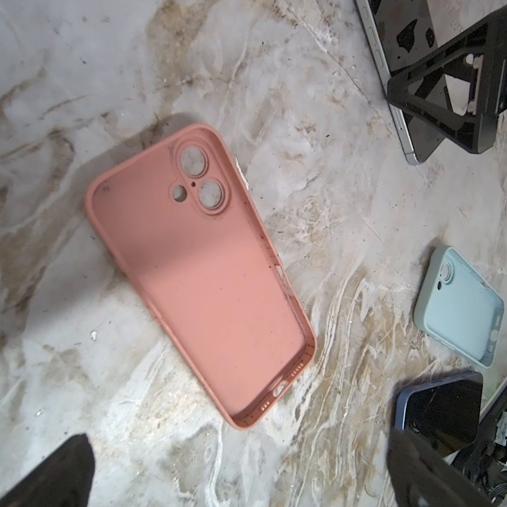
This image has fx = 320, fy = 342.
* **longest extent of the pink case:** 15.6 cm
* **the pink case width across:** 7.9 cm
* **the pink case depth value:** 17.7 cm
